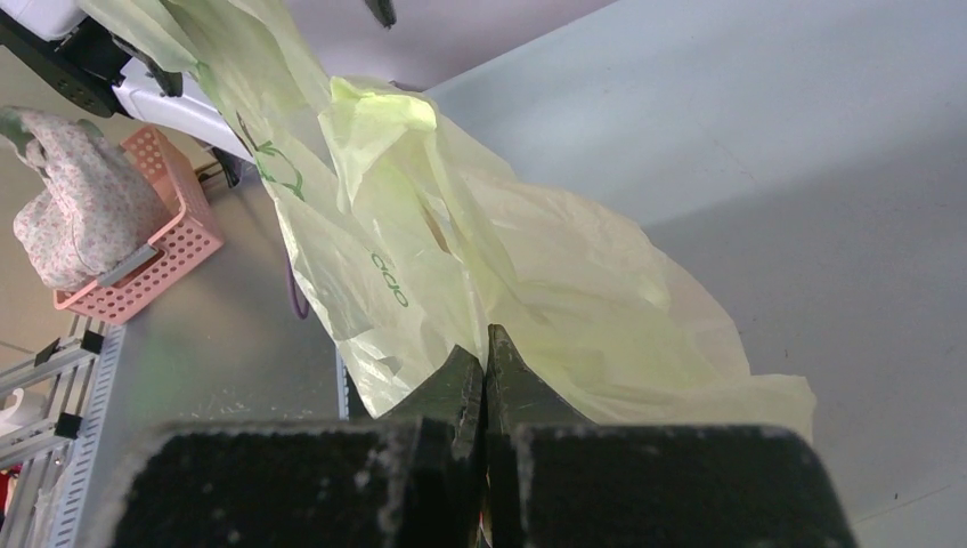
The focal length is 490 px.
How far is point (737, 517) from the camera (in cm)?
3.1
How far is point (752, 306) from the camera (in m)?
0.423
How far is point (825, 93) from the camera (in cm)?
51.0
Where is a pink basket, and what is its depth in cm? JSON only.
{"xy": [183, 244], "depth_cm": 66.8}
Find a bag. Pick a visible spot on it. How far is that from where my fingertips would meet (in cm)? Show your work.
Where the fingertips would meet: pixel (485, 332), depth ≈ 14.9 cm
Bag: pixel (95, 216), depth ≈ 59.9 cm
Forward = object depth − fingertip depth = 59.9 − 14.9 = 45.0 cm
Right of the fingertips ≈ -48.4 cm
Down from the fingertips ≈ -9.1 cm
Distance = √(forward² + right² + down²) = √(45.0² + (-48.4)² + (-9.1)²) = 66.7 cm
